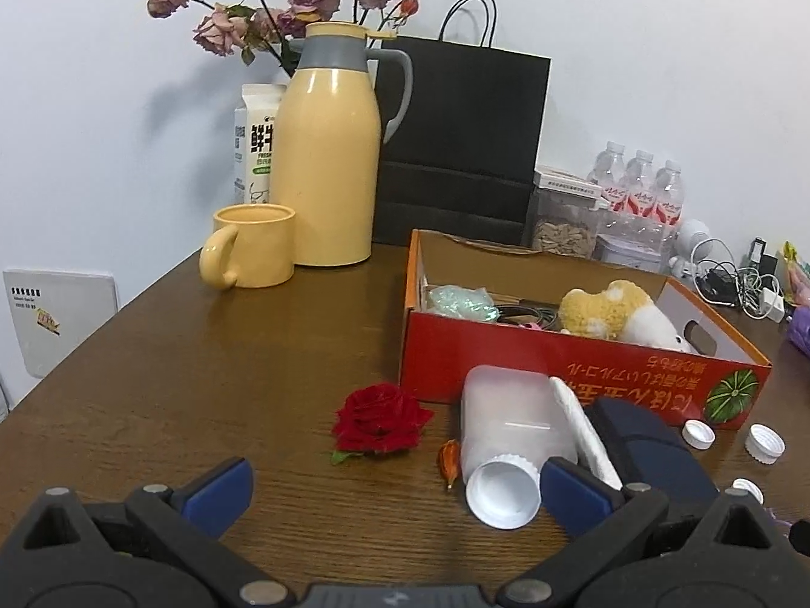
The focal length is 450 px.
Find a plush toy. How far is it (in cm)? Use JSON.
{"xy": [620, 312], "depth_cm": 39.8}
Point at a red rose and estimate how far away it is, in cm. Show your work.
Position in the image: (381, 419)
Edge pixels: (338, 418), (430, 418)
Span in the image = 430 - 338 = 92 px
True span: about 5.6 cm
Distance = focal length * true span / span in the image = 450 * 5.6 / 92 = 27.4 cm
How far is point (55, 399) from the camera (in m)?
0.271
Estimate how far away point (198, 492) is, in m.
0.103
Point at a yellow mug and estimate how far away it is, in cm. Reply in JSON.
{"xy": [247, 249], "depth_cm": 45.6}
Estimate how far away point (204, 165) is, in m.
0.742
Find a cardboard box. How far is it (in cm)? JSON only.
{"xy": [442, 347], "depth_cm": 30.2}
